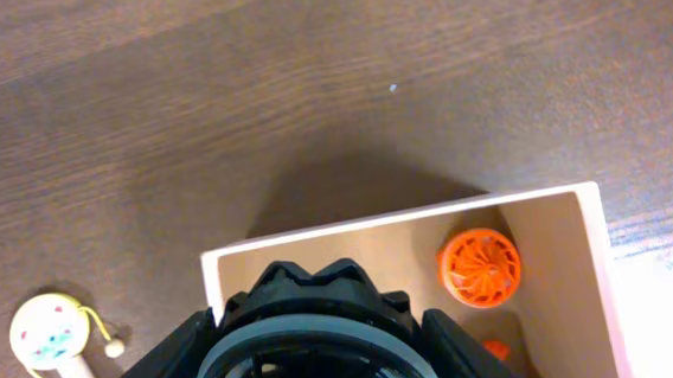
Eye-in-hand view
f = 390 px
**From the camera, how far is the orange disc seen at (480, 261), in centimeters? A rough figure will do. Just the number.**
25

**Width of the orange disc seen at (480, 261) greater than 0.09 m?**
no

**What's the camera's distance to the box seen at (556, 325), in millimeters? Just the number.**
227

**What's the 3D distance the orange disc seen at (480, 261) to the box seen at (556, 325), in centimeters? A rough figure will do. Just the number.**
6

